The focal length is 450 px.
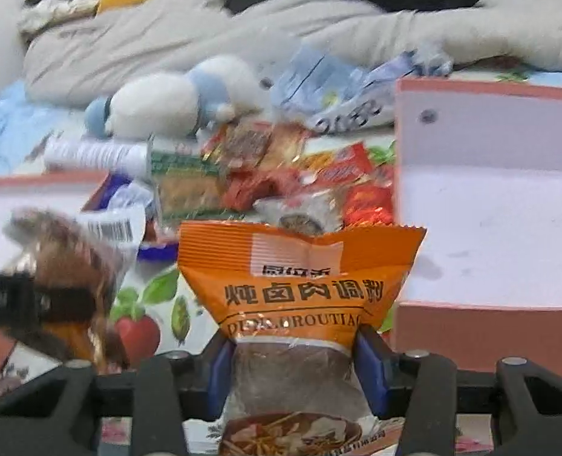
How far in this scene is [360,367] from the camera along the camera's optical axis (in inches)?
4.45

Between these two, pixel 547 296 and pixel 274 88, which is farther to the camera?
pixel 274 88

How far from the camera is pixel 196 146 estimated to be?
0.598 metres

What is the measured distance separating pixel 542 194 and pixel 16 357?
2.014 ft

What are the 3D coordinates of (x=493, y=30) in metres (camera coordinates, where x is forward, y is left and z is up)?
(0.724, -0.400, 0.376)

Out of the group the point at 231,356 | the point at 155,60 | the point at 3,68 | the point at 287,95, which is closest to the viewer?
the point at 231,356

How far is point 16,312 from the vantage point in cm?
14.0

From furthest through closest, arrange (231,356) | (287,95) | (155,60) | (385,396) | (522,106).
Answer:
(155,60), (287,95), (522,106), (231,356), (385,396)

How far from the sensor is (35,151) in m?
0.739

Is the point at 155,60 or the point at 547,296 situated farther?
the point at 155,60

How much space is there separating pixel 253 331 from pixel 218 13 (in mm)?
1051

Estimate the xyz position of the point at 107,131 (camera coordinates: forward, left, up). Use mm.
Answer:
(612, 254, 141)

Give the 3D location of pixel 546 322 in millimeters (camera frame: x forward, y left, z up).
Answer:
(218, -150, -53)

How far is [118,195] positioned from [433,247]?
37.8cm

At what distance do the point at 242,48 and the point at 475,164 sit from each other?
0.420 m

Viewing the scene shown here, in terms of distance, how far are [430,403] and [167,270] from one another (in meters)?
0.417

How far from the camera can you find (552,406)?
0.234ft

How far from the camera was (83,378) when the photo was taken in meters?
0.081

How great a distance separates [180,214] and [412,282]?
0.262m

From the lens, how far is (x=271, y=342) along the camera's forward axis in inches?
4.71

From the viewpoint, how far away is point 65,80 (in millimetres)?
890

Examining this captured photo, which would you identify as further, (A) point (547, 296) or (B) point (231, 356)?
(A) point (547, 296)

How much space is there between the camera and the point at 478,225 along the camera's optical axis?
0.450 m
